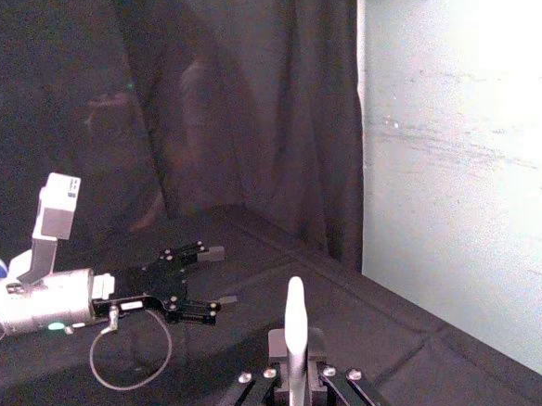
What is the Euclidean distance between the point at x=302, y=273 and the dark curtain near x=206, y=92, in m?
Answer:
0.465 m.
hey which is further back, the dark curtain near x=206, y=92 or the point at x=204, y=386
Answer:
The dark curtain near x=206, y=92.
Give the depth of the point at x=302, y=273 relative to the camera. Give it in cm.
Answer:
61.8 cm.
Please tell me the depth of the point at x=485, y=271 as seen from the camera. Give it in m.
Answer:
0.744 m.
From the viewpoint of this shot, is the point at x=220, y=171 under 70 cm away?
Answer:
No.
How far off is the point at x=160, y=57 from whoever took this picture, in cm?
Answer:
75.6 cm.
